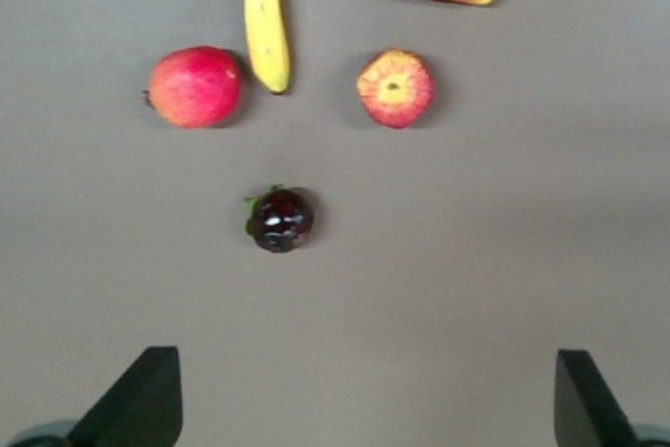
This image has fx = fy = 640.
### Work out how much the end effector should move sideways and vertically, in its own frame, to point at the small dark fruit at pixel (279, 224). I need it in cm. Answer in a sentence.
To center the small dark fruit at pixel (279, 224) on the tool axis, the gripper moves 10.8 cm to the left and 5.1 cm down.

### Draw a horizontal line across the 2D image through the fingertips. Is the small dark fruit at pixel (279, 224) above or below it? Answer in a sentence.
The small dark fruit at pixel (279, 224) appears above the fingertips in the 2D image.

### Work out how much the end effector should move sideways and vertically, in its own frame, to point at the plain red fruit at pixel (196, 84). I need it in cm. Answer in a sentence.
In the tool frame, pointing the fingers straight at the plain red fruit at pixel (196, 84) calls for a shift of 17.6 cm to the left and 7.7 cm up.

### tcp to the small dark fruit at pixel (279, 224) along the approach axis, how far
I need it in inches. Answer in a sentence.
The forward distance from the fingertips along the gripper's axis to the small dark fruit at pixel (279, 224) is 16.6 in.

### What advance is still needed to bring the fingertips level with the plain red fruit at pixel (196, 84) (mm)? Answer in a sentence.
In the pointing direction, the distance still to close between the jaws and the plain red fruit at pixel (196, 84) is 401 mm.

